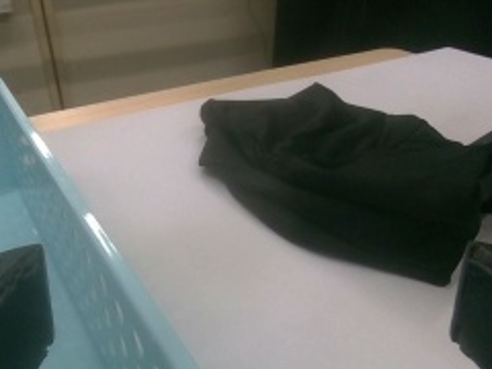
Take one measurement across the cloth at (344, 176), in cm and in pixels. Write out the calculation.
True size ≈ 21.1 cm
Endpoints: (205, 130), (479, 221)
Apparent size = √((479 − 205)² + (221 − 130)²) = 289 px
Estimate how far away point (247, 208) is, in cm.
31.8
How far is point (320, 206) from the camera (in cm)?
28.6
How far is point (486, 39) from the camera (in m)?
1.07
